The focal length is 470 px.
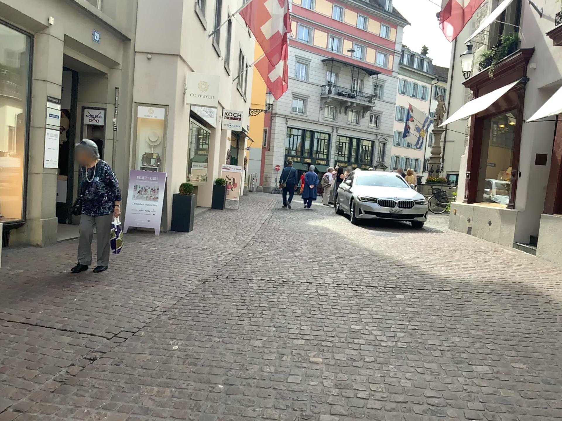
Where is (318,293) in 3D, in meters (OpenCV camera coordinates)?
(0.44, 0.88, 4.91)

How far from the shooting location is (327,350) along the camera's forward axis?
3.37 m

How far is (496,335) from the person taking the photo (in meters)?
3.75

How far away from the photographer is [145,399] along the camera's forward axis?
8.59 feet

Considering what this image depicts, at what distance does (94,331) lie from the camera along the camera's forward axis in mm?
3605

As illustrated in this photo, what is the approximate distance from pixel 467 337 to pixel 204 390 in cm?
215

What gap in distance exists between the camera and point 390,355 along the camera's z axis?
3312 mm

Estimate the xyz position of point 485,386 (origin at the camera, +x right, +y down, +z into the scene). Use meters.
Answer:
(1.28, 1.08, 2.87)

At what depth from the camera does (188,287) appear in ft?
16.4

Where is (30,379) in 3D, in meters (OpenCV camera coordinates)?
(-1.47, 1.01, 2.79)

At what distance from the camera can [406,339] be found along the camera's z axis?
3.62 metres

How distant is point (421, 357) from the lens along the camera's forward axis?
3283 millimetres

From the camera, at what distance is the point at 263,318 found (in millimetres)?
4082

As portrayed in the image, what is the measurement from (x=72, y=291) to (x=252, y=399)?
8.62 ft
